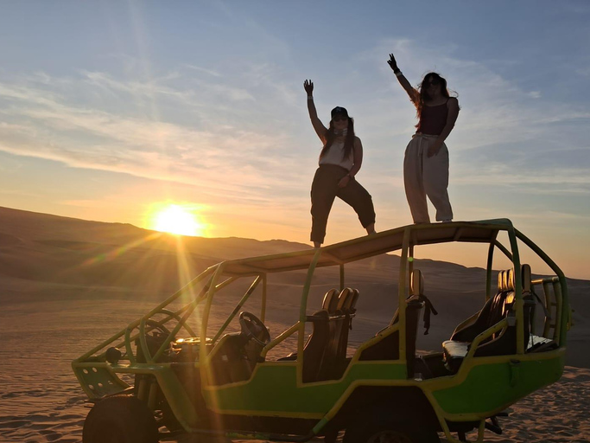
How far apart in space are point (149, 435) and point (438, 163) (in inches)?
154

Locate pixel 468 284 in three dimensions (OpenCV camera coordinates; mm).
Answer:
(13678, 4933, 45645)

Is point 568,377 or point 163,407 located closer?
point 163,407

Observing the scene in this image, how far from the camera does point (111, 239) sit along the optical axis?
68.0m

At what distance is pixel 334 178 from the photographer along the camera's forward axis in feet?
22.2

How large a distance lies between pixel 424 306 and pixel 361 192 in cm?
221

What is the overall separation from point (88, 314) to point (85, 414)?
14.0 meters

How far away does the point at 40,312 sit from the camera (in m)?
21.7

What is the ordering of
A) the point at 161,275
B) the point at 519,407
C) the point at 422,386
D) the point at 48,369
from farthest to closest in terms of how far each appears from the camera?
the point at 161,275
the point at 48,369
the point at 519,407
the point at 422,386

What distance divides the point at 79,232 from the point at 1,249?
33551 mm

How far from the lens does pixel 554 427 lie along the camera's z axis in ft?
26.4

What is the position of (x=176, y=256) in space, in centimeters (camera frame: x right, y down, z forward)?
(-853, 252, 4169)

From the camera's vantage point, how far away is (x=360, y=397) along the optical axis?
471 centimetres

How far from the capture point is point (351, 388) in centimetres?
451

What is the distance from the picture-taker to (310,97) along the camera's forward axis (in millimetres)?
7067

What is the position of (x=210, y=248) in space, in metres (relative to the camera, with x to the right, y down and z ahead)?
(-11.41, 3.67, 77.96)

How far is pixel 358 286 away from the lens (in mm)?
33670

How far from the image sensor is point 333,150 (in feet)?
22.3

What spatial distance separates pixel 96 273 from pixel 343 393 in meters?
31.8

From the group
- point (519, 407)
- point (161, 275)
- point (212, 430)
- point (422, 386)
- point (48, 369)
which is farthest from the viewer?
point (161, 275)

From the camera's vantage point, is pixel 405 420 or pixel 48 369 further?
pixel 48 369

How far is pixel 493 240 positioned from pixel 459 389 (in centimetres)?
182

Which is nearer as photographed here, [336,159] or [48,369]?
[336,159]
